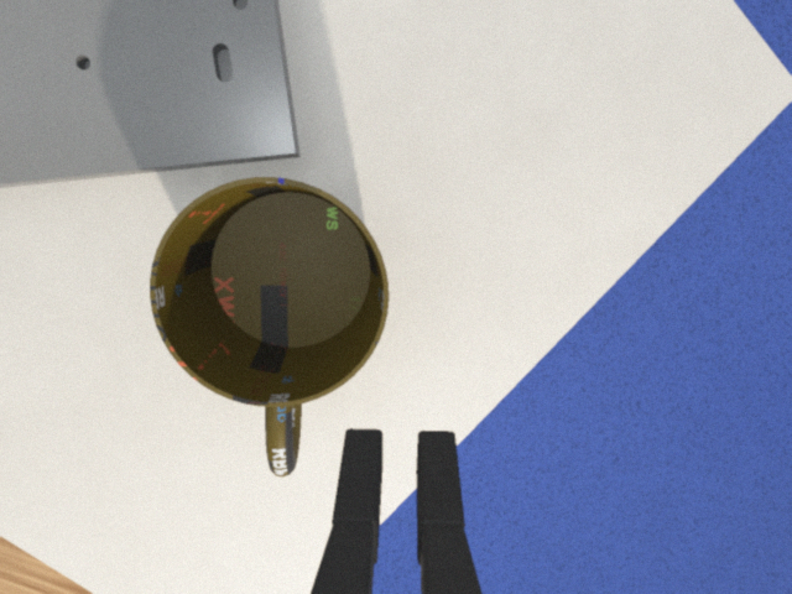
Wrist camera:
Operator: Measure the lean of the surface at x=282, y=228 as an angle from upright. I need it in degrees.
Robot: Roughly 90°.
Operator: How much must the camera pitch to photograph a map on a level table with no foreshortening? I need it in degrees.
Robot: Roughly 13°.
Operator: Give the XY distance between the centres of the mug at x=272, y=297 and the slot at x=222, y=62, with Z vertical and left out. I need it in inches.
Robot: Roughly 3 inches.
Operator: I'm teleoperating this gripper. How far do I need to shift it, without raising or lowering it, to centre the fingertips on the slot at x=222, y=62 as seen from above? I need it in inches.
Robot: Roughly 5 inches.
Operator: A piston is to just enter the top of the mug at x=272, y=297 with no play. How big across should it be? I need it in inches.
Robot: Roughly 3 inches.
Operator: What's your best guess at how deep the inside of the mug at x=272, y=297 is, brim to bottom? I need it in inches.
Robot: Roughly 2 inches.
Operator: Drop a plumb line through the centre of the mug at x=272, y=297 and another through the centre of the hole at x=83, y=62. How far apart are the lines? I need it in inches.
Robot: Roughly 4 inches.
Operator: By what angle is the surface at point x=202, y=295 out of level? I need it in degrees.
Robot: Roughly 86°.
